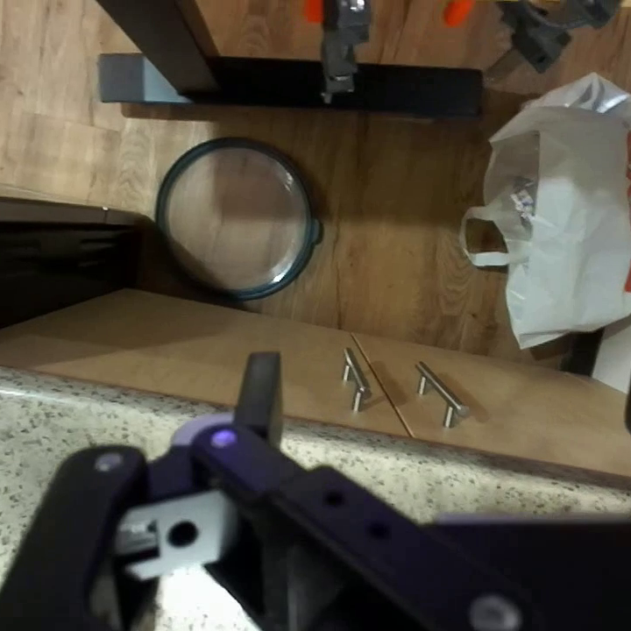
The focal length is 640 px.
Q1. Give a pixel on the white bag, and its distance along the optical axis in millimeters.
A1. (584,219), 1024 millimetres

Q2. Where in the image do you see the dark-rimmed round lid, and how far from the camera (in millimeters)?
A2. (237,219), 1264 millimetres

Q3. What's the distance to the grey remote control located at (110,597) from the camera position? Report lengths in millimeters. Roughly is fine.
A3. not in view

